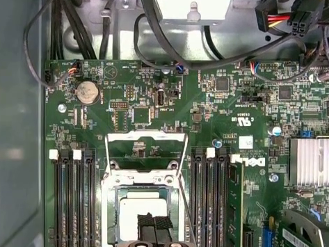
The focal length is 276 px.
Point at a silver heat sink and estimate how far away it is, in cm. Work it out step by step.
Position in the image: (318, 160)
Edge pixels: (317, 138), (317, 186)
Apparent size = 186 - 138 = 48 px
Real size ≈ 4.3 cm
Distance = focal length × real size / apparent size = 276 × 4.3 / 48 = 24.7 cm
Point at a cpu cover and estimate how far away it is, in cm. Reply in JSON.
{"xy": [144, 134], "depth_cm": 24.8}
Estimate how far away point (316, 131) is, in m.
0.252
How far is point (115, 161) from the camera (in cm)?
25.1
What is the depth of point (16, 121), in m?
0.200
